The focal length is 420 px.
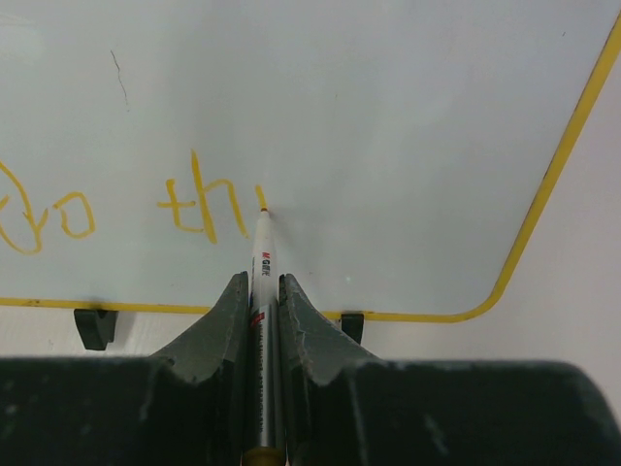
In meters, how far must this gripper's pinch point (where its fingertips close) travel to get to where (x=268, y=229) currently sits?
0.04

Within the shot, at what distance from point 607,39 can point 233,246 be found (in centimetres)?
18.5

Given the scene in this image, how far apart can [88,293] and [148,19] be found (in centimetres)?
16.5

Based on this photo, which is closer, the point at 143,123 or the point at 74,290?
the point at 143,123

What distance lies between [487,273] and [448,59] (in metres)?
0.12

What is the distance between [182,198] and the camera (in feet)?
0.68

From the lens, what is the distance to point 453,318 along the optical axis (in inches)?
10.43

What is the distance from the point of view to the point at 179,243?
0.735 feet

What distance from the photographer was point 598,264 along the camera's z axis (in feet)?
1.04

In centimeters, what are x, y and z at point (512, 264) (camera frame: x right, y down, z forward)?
(11.1, 1.7, 24.2)

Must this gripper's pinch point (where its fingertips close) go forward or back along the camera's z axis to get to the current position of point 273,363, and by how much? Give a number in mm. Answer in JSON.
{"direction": "back", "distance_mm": 49}

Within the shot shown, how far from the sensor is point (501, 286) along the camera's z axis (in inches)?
9.90

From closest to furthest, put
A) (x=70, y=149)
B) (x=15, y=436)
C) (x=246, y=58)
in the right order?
(x=15, y=436), (x=246, y=58), (x=70, y=149)

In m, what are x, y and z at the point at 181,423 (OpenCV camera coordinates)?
(-0.015, 0.021, 0.046)

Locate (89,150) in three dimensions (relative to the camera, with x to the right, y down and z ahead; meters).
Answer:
(-0.106, -0.039, 0.191)

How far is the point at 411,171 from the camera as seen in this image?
8.04 inches

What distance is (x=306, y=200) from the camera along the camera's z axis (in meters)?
0.21

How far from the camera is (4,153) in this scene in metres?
0.19

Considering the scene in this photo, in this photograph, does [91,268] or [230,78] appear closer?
[230,78]

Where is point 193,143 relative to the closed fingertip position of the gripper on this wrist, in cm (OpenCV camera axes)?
(-3.8, -5.9, 4.2)

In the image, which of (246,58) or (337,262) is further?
(337,262)

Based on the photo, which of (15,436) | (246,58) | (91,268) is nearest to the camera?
(15,436)

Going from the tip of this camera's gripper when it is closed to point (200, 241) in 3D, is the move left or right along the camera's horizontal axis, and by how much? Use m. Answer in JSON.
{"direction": "left", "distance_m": 0.044}

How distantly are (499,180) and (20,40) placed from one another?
22.1 centimetres

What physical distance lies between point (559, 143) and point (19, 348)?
32.4 centimetres

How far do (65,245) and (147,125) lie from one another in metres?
0.09

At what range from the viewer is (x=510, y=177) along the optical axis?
0.685 ft
